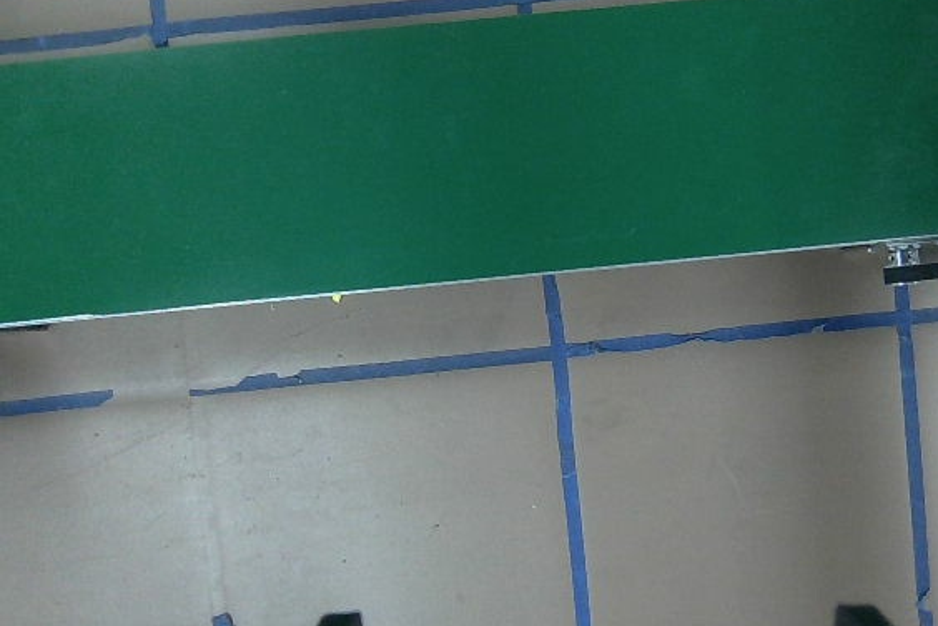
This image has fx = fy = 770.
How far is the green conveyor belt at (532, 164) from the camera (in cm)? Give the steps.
True size ~ 14.7 cm
Opposite edges: (519, 18), (543, 270)
Apparent size = sqrt((543 - 519)**2 + (270 - 18)**2) = 253 px
Distance = focal length * true size / apparent size = 770 * 14.7 / 253 = 44.7 cm
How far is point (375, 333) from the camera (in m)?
0.524
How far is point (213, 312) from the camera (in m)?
0.521
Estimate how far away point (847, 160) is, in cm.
45.3
